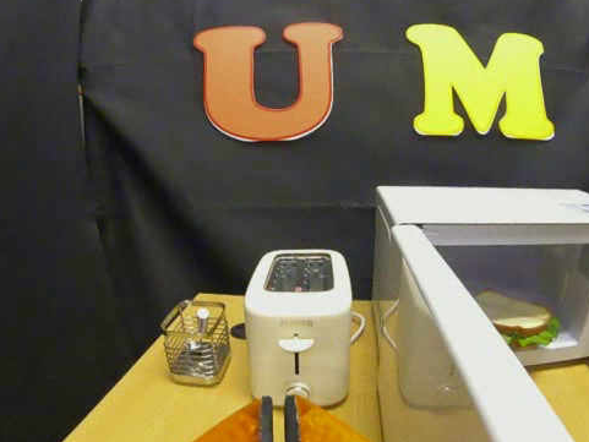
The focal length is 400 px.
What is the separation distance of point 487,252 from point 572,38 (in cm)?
67.6

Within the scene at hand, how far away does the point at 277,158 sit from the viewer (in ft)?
2.42

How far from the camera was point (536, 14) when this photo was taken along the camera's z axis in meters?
0.66

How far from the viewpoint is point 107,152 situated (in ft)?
2.36

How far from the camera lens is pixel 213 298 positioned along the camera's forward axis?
2.354ft

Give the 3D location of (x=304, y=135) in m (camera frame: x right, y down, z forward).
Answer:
(0.019, -0.187, 0.732)

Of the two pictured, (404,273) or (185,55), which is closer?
(404,273)

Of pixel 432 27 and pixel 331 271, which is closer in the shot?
pixel 331 271

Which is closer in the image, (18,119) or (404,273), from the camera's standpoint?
(404,273)

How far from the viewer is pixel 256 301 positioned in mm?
383

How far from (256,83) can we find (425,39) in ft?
1.20

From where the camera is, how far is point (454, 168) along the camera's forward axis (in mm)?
746

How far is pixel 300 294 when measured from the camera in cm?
39.8

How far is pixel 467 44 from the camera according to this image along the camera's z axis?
0.69 meters

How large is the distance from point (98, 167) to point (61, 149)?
0.298ft

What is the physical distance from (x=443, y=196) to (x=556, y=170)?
43.0cm

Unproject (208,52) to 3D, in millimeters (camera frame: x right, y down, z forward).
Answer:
(-168, -383, 698)
